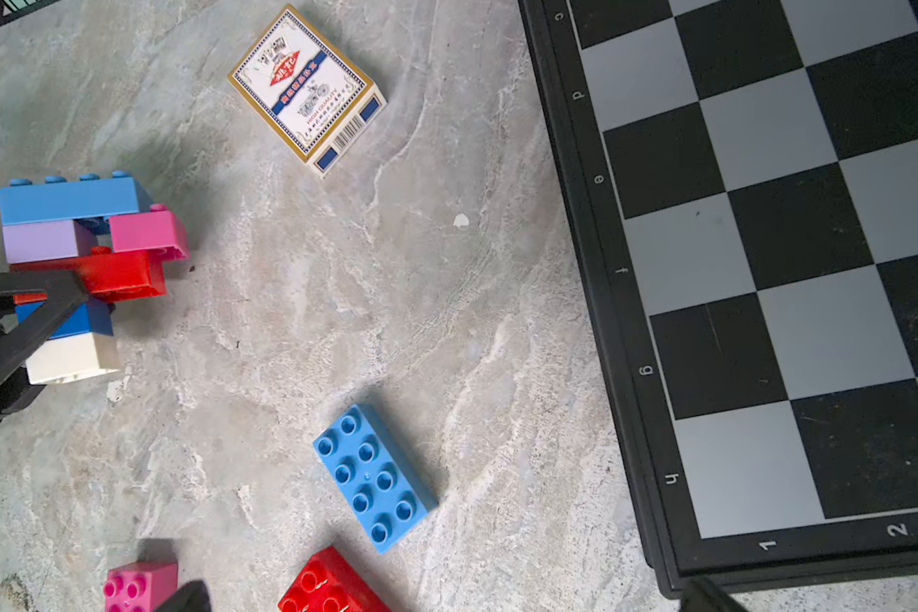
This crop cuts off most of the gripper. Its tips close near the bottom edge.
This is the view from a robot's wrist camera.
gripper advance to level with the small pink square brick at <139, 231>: 19.4 centimeters
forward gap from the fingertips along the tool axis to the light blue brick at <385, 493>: 11.1 centimeters
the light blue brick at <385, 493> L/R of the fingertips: left
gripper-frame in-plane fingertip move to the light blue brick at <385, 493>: left 2.7 centimeters; down 7.9 centimeters
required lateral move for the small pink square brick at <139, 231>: left
